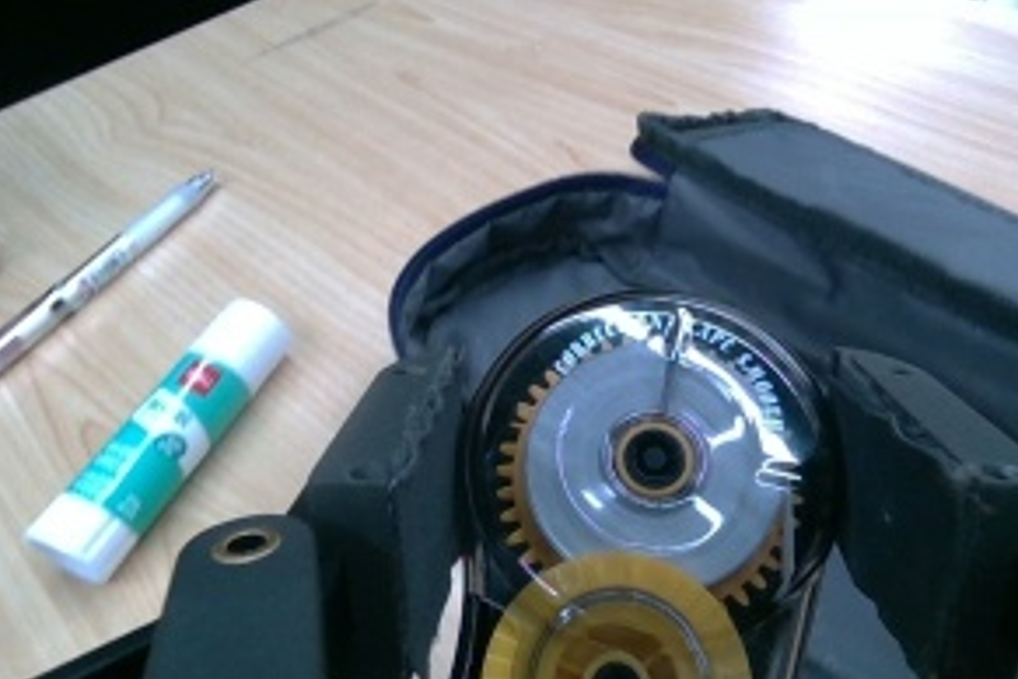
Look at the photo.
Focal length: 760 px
To touch the round tape roll located at <617, 645> and then the glue stick located at <92, 526>, should the gripper travel to the left or right?
A) right
B) left
Answer: B) left
If the arm is centered on the glue stick located at <92, 526> and needs to be centered on the round tape roll located at <617, 645>, does it move right or left in the camera view?
A) right
B) left
Answer: A) right
If you pull the pen located at <68, 299> toward the centre of the photo, on which side of it are you, right or left?
A) right
B) left
Answer: A) right
If the photo is cropped starting at the upper edge, would the round tape roll located at <617, 645> be removed before the small tape dispenser located at <648, 470>?
A) yes
B) no
Answer: B) no
If a printer prints this photo starting from its bottom edge, which of the small tape dispenser located at <648, 470> or the pen located at <68, 299> gets printed first?
A) the pen
B) the small tape dispenser
Answer: B) the small tape dispenser
